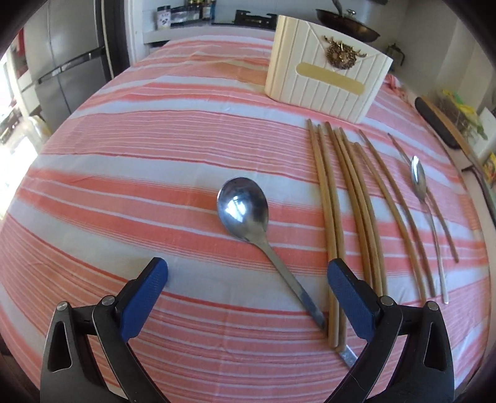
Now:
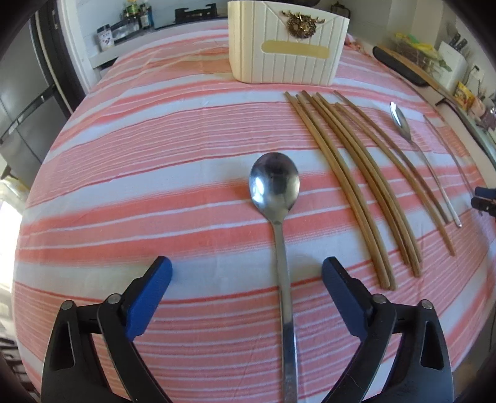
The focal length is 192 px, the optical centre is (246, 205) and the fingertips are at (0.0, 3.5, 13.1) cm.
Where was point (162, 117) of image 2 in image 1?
[182, 111]
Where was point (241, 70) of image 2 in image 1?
[272, 86]
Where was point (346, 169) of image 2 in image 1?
[337, 212]
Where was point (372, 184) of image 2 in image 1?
[362, 235]
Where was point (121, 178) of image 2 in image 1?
[125, 157]
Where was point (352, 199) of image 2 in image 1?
[331, 244]
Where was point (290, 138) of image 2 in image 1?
[292, 166]
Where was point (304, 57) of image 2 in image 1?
[337, 88]
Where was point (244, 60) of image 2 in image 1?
[277, 77]
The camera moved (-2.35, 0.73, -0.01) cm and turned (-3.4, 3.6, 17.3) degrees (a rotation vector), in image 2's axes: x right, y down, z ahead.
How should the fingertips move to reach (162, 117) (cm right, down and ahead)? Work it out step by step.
In image 1: (182, 111)
Lens distortion: noticeable, but triangulation still works here
With the camera's turn undone = (182, 111) rotated by (3.4, -3.6, -17.3) degrees = (138, 121)
Shift in x = 138 - 162 = -24 px
Pixels from centre = 138 - 246 = -108 px
Depth = (focal length * move right - pixels from centre * move ahead) / shift = (192 * (-2.35) - (-108) * (-0.01)) / (-24) = (-451.2 - 1.08) / (-24) = -452.28 / (-24) = 18.8 cm
Right of the camera: about -9.6 cm
Down from the camera: about -10.0 cm
Offset = (right, down, depth) - fingertips = (-9.6, -10.0, 18.8) - (0.0, 3.5, 13.1) = (-9.6, -13.5, 5.7) cm
Would the fingertips close on that exact spot? no
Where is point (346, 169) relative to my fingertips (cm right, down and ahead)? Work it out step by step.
In image 1: (337, 212)
Lens distortion: too large to triangulate
Depth by eye: about 15.0 cm
Right of the camera: about 8.8 cm
Down from the camera: about -3.1 cm
Offset = (right, down, depth) - fingertips = (8.8, -3.1, 15.0) - (0.0, 3.5, 13.1) = (8.8, -6.6, 1.9) cm
Would the fingertips close on that exact spot? no
